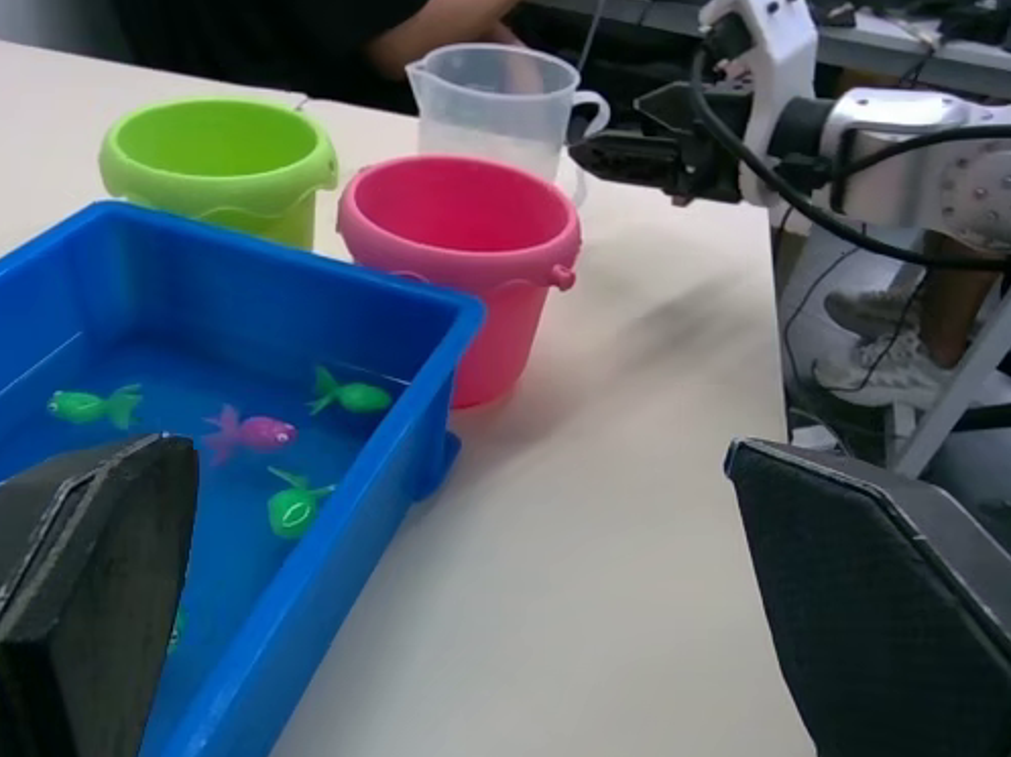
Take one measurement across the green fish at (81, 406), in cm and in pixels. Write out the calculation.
Physical span ≈ 3.7 cm
Endpoints: (47, 406), (137, 406)
Span in pixels = 137 − 47 = 90 px
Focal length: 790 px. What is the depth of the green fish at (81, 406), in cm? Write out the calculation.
Depth = focal length × physical span ÷ span in pixels = 790 × 3.7 ÷ 90 = 32.5 cm
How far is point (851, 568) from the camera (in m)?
0.073
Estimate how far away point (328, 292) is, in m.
0.328
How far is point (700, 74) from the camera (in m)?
0.388
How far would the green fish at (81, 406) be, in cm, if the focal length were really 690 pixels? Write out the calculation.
Depth = focal length × physical span ÷ span in pixels = 690 × 3.7 ÷ 90 = 28.4 cm
